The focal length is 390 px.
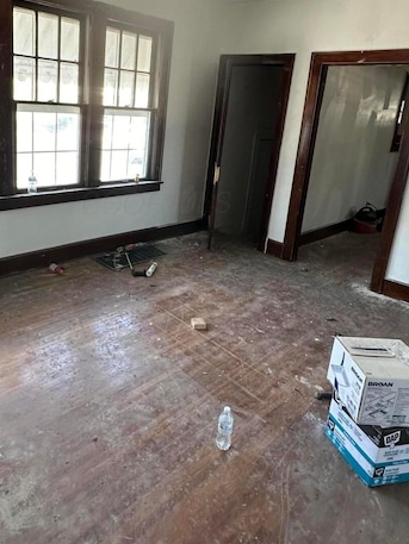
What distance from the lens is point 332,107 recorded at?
4451 millimetres

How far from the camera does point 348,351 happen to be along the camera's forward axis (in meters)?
2.00

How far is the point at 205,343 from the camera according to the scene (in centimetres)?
279

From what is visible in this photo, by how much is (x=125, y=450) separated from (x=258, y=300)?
6.07ft

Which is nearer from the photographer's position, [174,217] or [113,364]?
[113,364]

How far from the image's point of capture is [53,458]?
1.82 meters

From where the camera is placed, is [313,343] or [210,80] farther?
[210,80]

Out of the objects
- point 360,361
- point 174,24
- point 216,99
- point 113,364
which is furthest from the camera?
point 216,99

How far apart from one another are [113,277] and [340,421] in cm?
211

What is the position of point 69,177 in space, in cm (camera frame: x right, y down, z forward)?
(-125, -88, 342)

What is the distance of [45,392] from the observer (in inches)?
84.9

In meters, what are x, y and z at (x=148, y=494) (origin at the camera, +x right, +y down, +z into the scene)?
(-0.24, 0.87, 1.76)

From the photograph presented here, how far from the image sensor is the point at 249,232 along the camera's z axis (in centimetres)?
534

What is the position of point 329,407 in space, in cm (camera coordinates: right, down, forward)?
(63, 67, 231)

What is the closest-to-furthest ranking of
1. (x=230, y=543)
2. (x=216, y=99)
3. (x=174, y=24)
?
(x=230, y=543)
(x=174, y=24)
(x=216, y=99)

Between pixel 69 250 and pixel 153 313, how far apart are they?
3.82 feet

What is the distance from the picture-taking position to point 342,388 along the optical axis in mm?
2028

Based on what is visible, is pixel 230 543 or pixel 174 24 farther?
pixel 174 24

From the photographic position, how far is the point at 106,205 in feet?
12.4

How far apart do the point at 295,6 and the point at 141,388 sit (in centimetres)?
378

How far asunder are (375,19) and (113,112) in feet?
8.09

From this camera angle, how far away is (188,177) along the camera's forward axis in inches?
179

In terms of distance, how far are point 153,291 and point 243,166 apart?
95.9 inches
